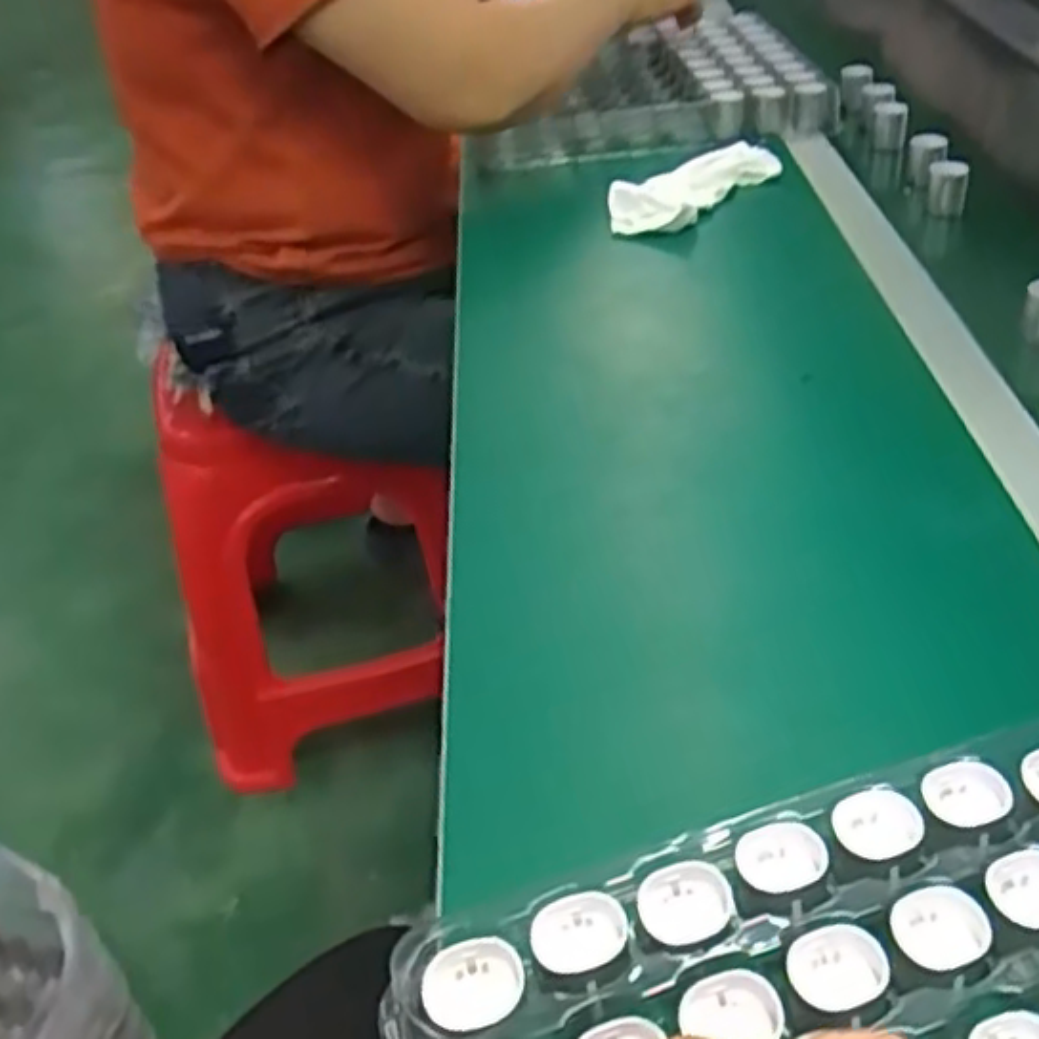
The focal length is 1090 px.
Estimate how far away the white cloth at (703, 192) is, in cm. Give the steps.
Edge pixels: (609, 218), (782, 164)
True size ≈ 15.0 cm
Apparent size = sqrt((782 - 609)^2 + (218 - 164)^2) = 181 px
Depth = focal length * true size / apparent size = 1090 * 15.0 / 181 = 90.3 cm
